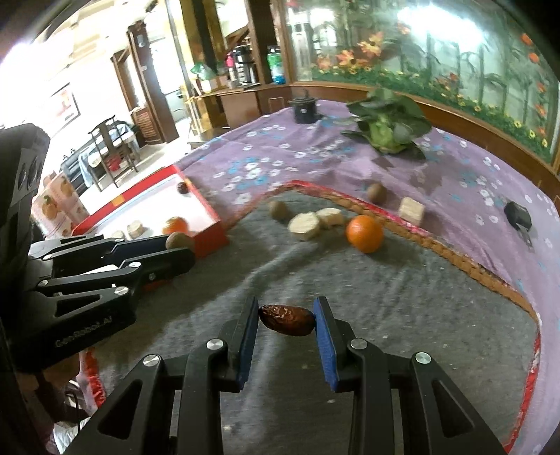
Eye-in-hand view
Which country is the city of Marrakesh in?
Morocco

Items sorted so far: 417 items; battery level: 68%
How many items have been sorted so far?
So far, 417 items have been sorted.

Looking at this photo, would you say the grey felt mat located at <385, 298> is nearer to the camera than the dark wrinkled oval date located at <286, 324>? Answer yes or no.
No

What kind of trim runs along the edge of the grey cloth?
A red and brown border

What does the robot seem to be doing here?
It seems to be picking up a small dark brown oval item from the table.

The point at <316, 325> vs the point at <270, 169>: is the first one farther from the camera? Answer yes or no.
No

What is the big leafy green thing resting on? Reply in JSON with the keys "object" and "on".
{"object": "leafy green vegetable", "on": "purple patterned tablecloth"}

